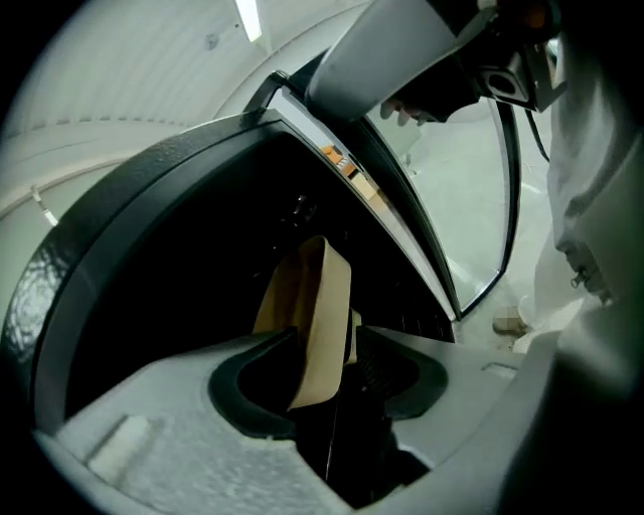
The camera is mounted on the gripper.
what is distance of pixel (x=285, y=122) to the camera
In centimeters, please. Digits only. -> 13.0
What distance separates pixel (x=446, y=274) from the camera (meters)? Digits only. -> 0.309
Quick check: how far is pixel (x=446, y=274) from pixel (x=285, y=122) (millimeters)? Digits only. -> 428
